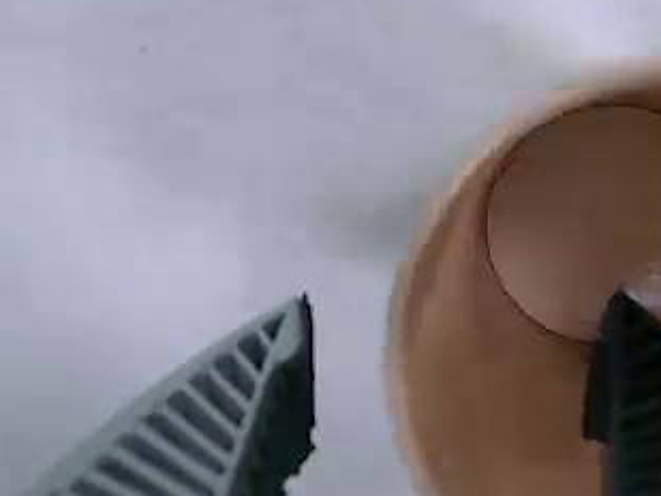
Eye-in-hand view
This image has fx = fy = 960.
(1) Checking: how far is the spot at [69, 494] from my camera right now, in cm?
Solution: About 9.4 centimeters
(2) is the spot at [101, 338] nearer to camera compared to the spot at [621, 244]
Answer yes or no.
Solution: No
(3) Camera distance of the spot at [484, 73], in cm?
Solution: About 19.9 centimeters
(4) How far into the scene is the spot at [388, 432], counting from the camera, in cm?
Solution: About 24.0 centimeters
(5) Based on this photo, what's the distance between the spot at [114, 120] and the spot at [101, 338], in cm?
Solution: About 5.5 centimeters
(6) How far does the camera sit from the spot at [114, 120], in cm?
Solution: About 21.1 centimeters
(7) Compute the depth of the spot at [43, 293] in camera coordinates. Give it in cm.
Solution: About 23.2 centimeters
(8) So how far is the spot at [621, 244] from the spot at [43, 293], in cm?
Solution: About 13.2 centimeters
